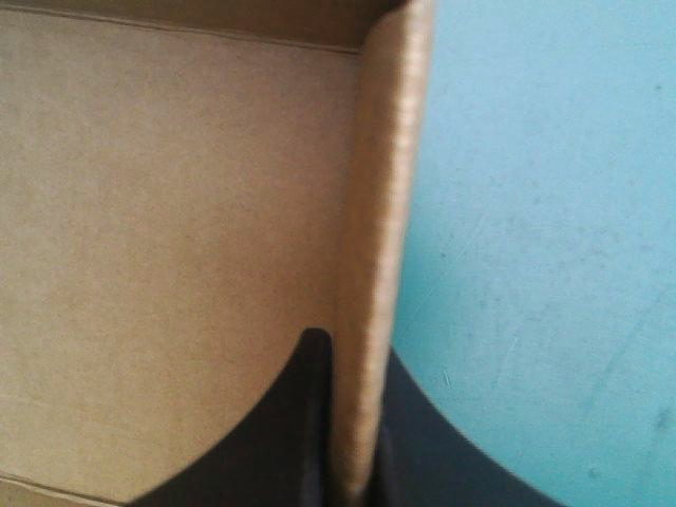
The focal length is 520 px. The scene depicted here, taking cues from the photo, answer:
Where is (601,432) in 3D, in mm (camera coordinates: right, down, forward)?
(117, 91, 234)

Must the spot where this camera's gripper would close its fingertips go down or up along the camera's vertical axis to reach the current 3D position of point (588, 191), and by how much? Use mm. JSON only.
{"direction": "up", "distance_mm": 49}

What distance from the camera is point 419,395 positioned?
0.090m

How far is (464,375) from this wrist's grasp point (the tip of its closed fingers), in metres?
0.135

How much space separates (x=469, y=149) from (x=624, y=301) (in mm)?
96

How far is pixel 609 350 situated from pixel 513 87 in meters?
0.125

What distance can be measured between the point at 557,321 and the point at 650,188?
7.1 centimetres

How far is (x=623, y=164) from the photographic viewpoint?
23.2 centimetres

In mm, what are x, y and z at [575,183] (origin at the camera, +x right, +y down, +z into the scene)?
(106, -20, 234)

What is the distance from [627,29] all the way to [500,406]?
17.7 centimetres

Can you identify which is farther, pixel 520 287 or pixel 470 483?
pixel 520 287

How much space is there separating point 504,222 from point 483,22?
0.298ft

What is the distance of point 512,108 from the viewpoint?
23.7 centimetres

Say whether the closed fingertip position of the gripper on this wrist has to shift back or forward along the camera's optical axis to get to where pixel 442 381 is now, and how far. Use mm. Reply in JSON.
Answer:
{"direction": "forward", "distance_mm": 119}

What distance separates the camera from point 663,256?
0.757ft

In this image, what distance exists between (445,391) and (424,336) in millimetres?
27

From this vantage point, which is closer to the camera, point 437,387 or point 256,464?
point 256,464

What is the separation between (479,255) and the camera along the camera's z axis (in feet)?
0.783

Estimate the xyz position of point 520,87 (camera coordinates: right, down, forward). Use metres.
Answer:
(0.082, -0.064, 0.236)

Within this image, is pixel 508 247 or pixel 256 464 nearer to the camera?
pixel 256 464

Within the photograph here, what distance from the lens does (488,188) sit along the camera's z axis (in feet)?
0.781

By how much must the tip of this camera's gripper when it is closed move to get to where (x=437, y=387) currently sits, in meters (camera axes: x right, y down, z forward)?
(0.045, 0.041, 0.119)

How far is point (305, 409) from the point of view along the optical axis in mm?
84

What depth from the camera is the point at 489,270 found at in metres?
0.238

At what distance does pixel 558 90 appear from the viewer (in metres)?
0.235
